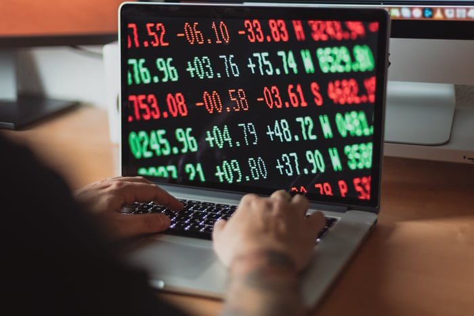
Query: Where along the depth axis is the monitor stand at 419,112, counting from the camera? Measure in m.
Result: 1.54
Query: Is point 26,157 further back in the scene than the laptop keyboard at 197,217? True or false?
Result: False
Query: Give me the direct distance from the laptop screen at 254,99 to the monitor stand at 419,112. Measure in m.
Result: 0.33
Query: What's the depth to the laptop screen? Measure in m.
Result: 1.34
Query: Is point 433,134 more distant from the camera than 0.8 metres? True or false?
Result: True
Query: How far from the camera would you say point 394,67 is? Measure in m.
Result: 1.48
